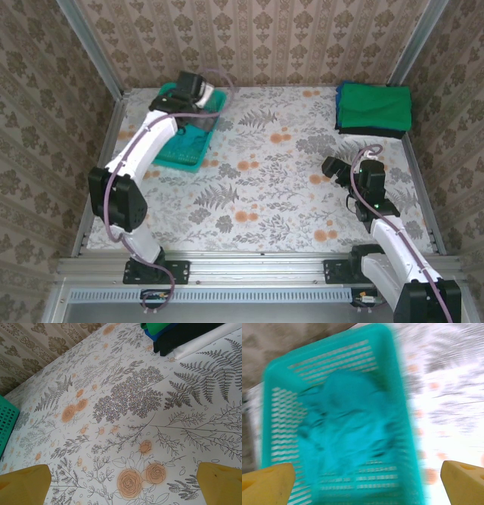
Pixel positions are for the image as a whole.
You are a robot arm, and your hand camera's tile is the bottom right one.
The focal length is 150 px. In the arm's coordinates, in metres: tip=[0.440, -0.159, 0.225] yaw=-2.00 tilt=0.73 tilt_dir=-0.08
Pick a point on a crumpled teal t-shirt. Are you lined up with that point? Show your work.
Crumpled teal t-shirt: pixel (348, 433)
Where the gripper would land, going straight down: (396, 454)
Gap right in the picture ≈ -0.083 m
Gap up in the picture ≈ 0.039 m
Picture right, in the arm's axes = (cos(yaw), sin(yaw)) = (cos(-2.00), sin(-2.00)) = (-0.416, -0.909)
Picture up, in the arm's axes = (-sin(yaw), cos(yaw)) = (0.909, -0.416)
Move = gap right × picture right + gap up × picture up = -0.083 × (-0.416, -0.909) + 0.039 × (0.909, -0.416) = (0.070, 0.059) m
Target = tip + move = (0.440, -0.159) + (0.070, 0.059) = (0.510, -0.100) m
Distance to move = √(0.070² + 0.059²) = 0.092 m
Lined up (within 0.02 m)? 0.092 ≥ 0.02, so no
